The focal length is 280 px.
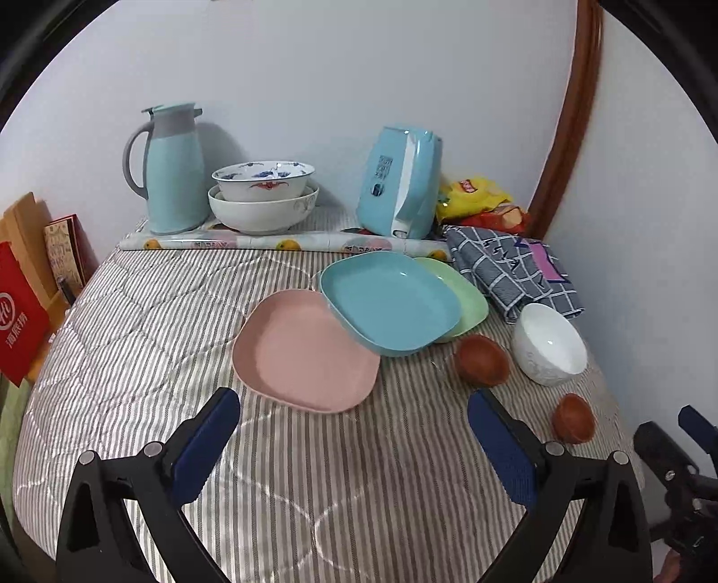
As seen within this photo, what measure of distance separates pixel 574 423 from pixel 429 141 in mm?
431

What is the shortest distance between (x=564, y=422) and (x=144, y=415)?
1.480 ft

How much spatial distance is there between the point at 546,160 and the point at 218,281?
795mm

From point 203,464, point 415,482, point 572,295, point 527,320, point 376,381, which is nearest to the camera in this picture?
point 203,464

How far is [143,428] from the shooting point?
19.1 centimetres

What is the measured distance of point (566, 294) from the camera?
40.5 centimetres

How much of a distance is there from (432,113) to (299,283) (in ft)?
1.460

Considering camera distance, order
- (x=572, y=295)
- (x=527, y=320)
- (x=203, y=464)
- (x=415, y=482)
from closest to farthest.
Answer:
(x=203, y=464) < (x=415, y=482) < (x=527, y=320) < (x=572, y=295)

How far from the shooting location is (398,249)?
1.412ft

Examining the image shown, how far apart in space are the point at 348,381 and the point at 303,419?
58 mm

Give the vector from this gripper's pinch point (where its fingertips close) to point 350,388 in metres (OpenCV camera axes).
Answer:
(-0.004, 0.040, 0.130)

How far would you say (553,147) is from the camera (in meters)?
0.476

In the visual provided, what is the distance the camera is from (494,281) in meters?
0.359

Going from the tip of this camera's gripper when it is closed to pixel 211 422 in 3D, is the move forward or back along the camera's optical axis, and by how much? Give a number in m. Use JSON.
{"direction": "back", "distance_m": 0.051}

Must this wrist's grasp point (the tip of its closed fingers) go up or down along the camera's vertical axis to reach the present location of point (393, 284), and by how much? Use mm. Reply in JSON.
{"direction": "up", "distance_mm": 67}

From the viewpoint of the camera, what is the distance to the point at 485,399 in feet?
0.311

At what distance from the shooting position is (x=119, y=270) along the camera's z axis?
0.331 metres

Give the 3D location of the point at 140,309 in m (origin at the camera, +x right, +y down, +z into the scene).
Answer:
(-0.288, -0.003, 0.291)

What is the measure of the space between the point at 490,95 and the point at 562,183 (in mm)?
294

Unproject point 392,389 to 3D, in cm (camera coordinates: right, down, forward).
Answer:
(4.0, 8.0, 27.4)

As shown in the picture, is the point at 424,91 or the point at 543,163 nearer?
the point at 424,91

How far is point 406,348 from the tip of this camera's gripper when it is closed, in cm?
13.7

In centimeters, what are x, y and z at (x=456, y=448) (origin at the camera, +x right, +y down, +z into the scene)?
(10.0, 13.3, 23.3)

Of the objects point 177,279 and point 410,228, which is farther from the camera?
point 410,228

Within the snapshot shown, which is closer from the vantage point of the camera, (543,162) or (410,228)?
(410,228)

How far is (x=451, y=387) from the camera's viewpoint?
0.285 m

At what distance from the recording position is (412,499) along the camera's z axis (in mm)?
194
